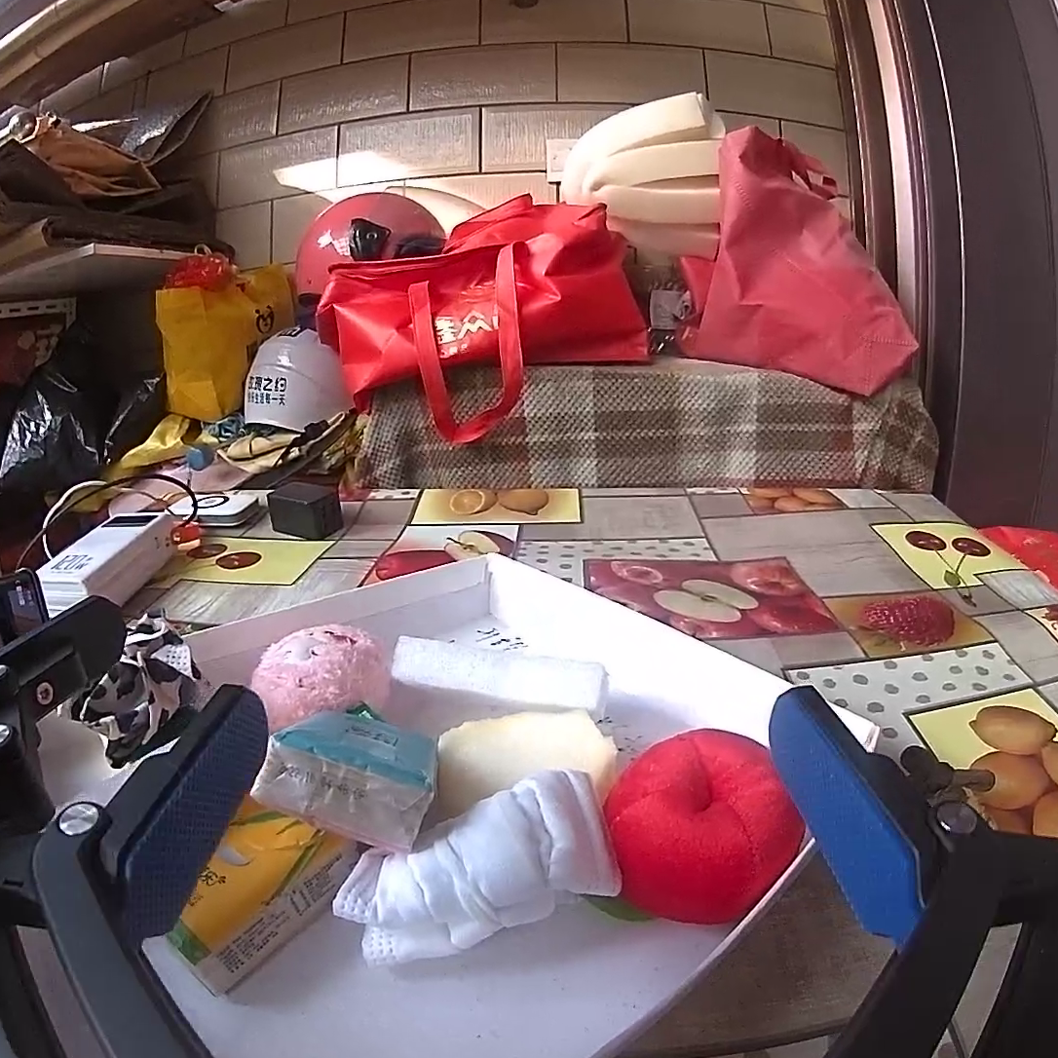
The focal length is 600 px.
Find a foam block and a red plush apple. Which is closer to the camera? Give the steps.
Foam block: pixel (497, 674), depth ≈ 24.1 cm
Red plush apple: pixel (706, 825), depth ≈ 14.9 cm
Comparison: 14.9 < 24.1
Closer: red plush apple
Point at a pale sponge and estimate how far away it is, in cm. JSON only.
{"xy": [526, 752], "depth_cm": 20.9}
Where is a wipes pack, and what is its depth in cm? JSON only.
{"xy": [351, 776], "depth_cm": 15.7}
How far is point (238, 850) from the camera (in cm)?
15.2
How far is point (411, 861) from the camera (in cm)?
15.1
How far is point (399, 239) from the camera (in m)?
0.793
